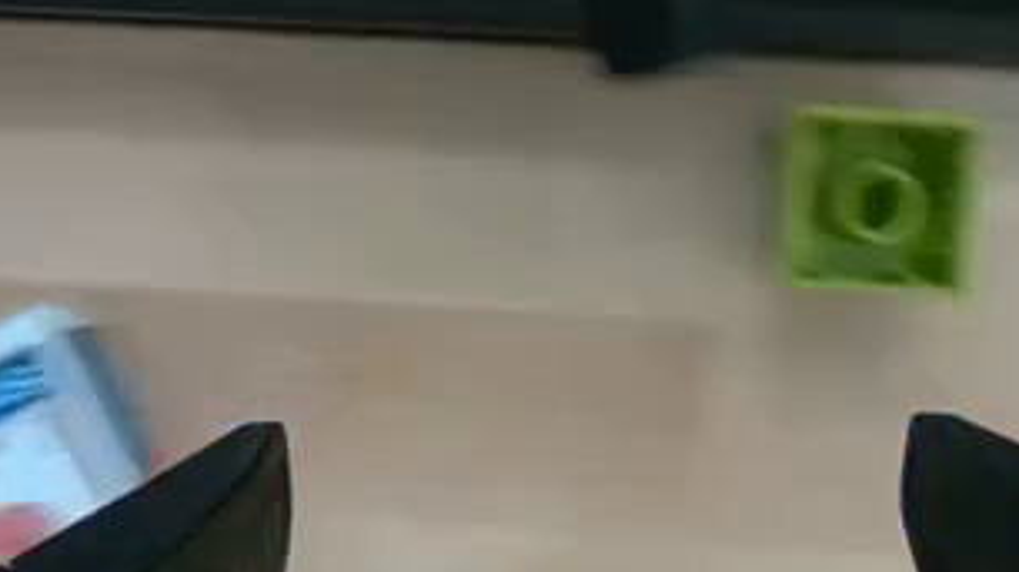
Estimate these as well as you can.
Question: How much jaw opening does the green die require (centimeters)? No need to be exact. Just the number.
Answer: 3

Question: So how far away from us is the green die in this picture (centimeters)? No need to be exact. Just the number.
Answer: 19

